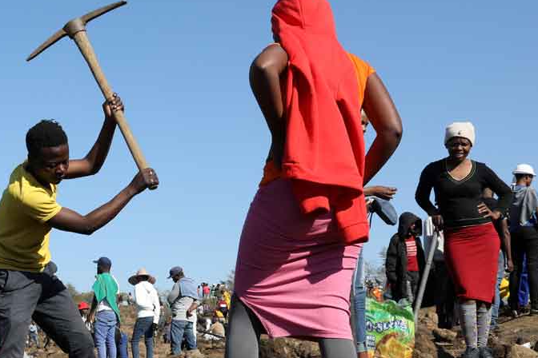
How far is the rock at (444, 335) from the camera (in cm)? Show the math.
Edges: (432, 333), (457, 336)
True size ≈ 29.6 cm
Size in pixels = √((457 − 432)² + (336 − 333)²) = 25 px
Focal length ≈ 860 px
Distance from the camera = focal length × true size / size in pixels = 860 × 29.6 / 25 = 1018.2 cm
